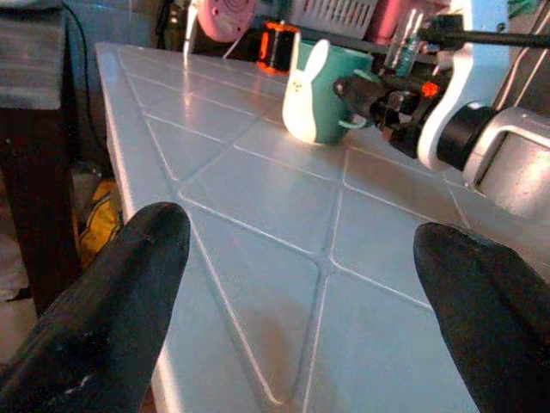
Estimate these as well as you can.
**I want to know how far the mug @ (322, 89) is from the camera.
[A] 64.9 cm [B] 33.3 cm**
B

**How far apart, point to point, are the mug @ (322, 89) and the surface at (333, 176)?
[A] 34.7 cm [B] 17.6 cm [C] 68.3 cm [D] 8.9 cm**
D

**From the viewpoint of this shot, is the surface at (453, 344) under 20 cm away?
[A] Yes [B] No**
A

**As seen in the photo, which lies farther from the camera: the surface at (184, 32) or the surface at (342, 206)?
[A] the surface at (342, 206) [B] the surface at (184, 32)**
B

